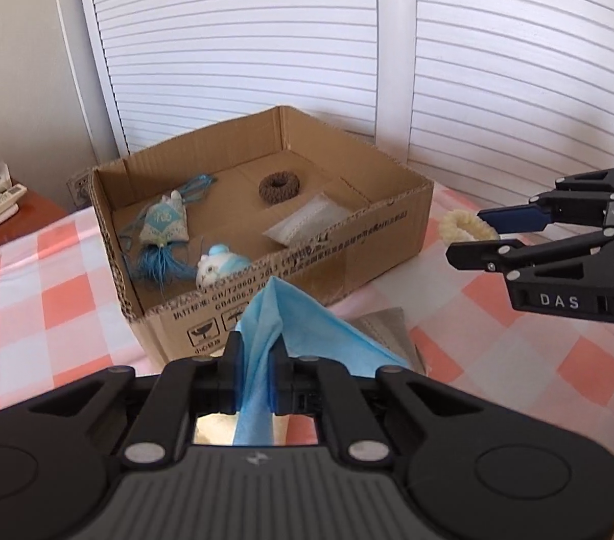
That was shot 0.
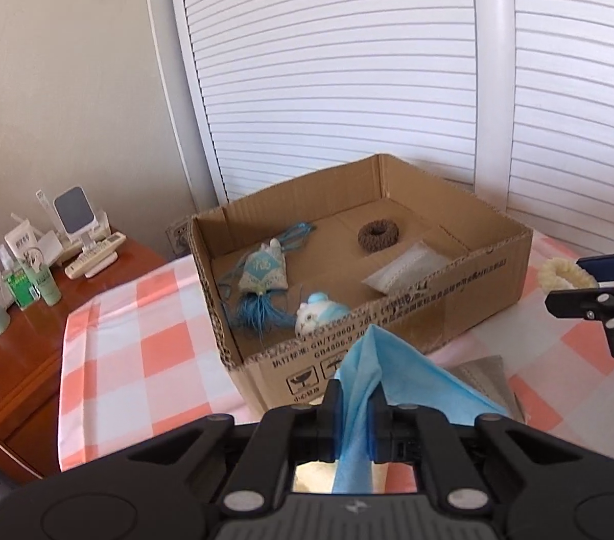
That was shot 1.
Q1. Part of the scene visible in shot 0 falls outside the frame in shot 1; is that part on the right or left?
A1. right

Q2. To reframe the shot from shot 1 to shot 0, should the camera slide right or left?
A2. right

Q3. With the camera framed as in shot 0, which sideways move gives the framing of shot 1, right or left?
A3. left

